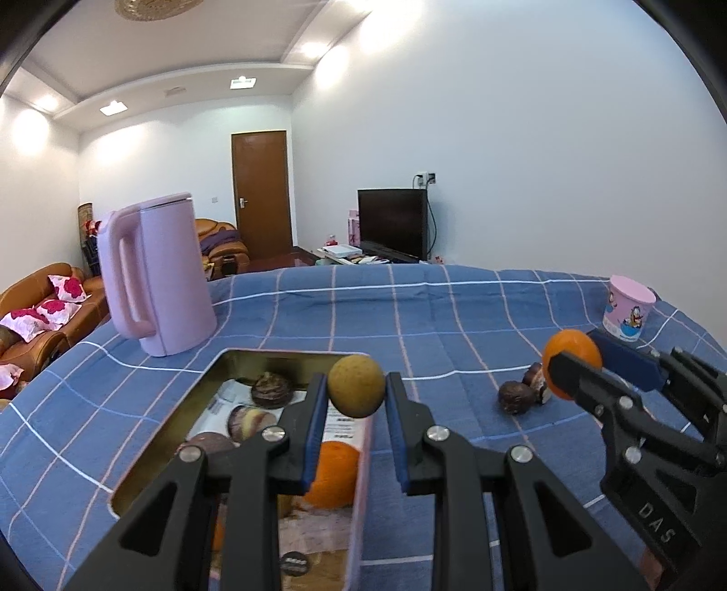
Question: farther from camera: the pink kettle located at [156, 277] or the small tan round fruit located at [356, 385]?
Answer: pink kettle

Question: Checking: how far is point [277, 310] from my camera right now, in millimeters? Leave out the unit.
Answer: 414

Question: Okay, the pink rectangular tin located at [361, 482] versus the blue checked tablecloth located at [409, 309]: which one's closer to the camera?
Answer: pink rectangular tin

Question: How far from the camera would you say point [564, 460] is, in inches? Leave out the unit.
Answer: 6.1

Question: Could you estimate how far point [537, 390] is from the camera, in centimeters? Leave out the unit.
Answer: 21.6

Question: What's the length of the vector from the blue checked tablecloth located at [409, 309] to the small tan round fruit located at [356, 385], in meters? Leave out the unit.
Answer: 0.300

